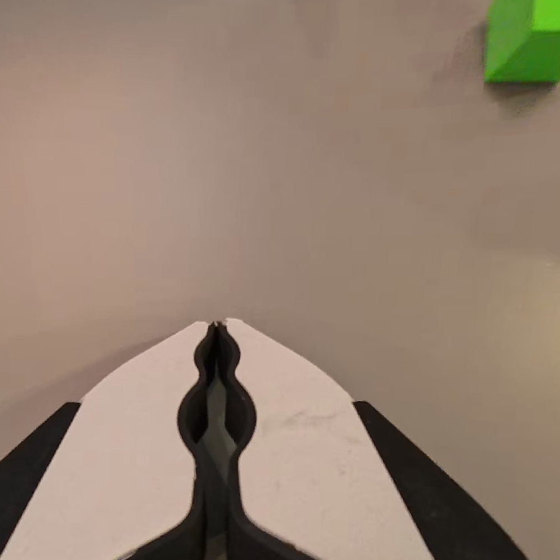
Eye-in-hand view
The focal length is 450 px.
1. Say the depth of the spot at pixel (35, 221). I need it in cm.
14.7 cm.
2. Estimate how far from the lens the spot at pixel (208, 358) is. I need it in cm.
11.4 cm.
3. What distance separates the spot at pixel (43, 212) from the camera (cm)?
14.8 cm.
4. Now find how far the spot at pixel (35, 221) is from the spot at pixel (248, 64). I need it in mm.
89 mm.
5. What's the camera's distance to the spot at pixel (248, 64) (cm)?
16.8 cm.
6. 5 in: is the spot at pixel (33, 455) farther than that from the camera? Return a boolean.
False
